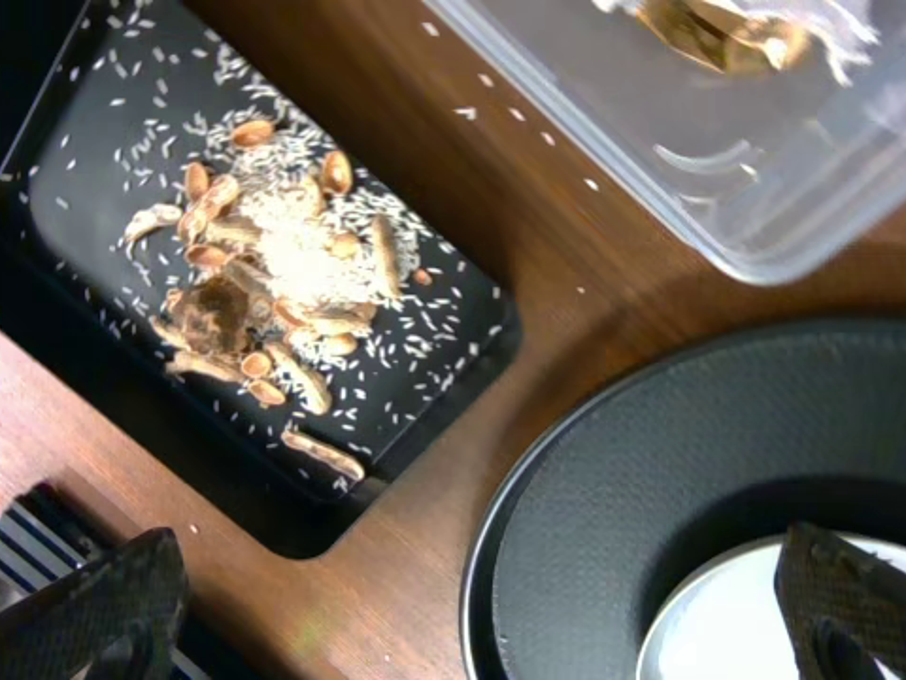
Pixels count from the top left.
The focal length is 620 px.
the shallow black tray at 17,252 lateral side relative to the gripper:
Left.
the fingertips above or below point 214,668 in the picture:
Above.
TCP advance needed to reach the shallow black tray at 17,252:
248 mm.
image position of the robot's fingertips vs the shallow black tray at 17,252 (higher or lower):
Lower.
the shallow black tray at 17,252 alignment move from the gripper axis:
257 mm left and 30 mm down.
